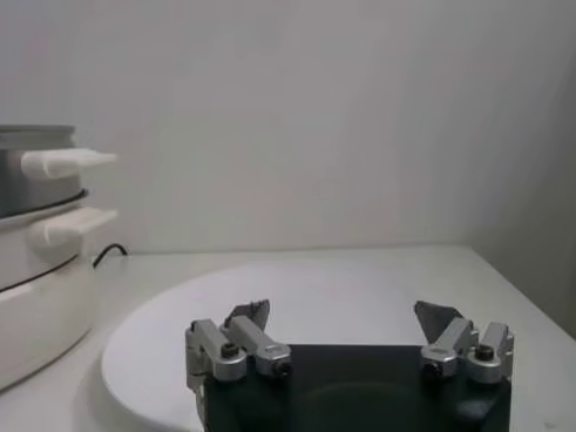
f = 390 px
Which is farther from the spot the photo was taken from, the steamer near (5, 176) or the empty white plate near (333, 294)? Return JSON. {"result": "empty white plate"}
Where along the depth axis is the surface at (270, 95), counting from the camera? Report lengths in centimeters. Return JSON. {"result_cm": 61.6}
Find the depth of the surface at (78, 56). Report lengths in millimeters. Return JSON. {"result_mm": 642}
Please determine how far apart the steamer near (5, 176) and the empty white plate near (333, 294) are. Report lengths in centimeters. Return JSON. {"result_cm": 33.9}
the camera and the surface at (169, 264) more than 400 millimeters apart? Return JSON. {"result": true}
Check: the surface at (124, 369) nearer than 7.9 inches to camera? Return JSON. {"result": false}
